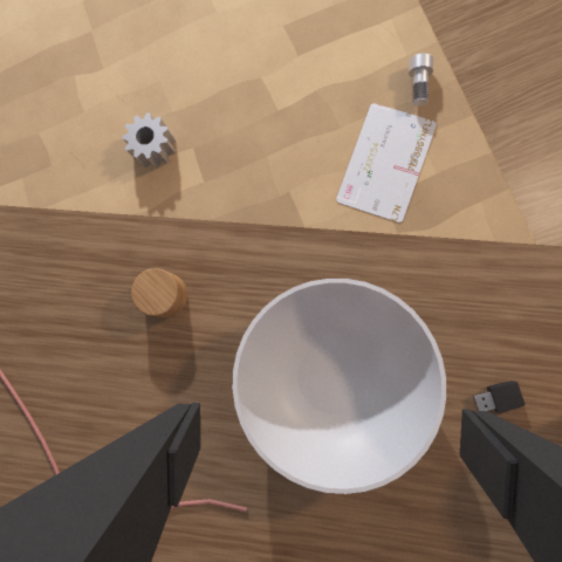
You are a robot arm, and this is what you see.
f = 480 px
how far to the plug from the fingertips -> Around 0.268 m.
How much approach distance remains between the fingertips and the cylinder? -> Around 0.227 m.
Estimate how much forward motion is left before the fingertips come level with the card. -> Around 0.273 m.
how far r the fingers from the bolt -> Around 0.329 m.
how far left or right do the fingers have to go to be in line with the bowl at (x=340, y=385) -> Right by 0.027 m.
Vertically, in the gripper's view, how far is the gear from the jaws' center line? -> Up by 0.122 m.
Would you say the cylinder is left or right of the gripper? -> Left.
